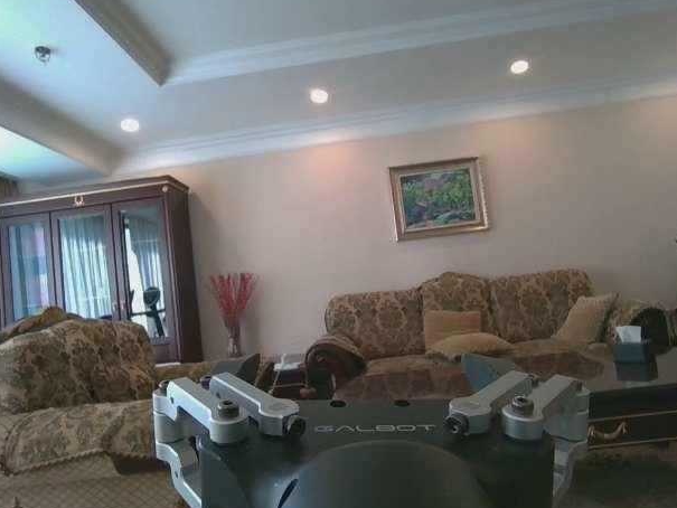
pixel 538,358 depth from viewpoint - 2.33 meters
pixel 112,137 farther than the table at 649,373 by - 2.03 meters
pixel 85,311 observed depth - 3.49 meters
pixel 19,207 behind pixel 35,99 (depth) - 0.60 meters
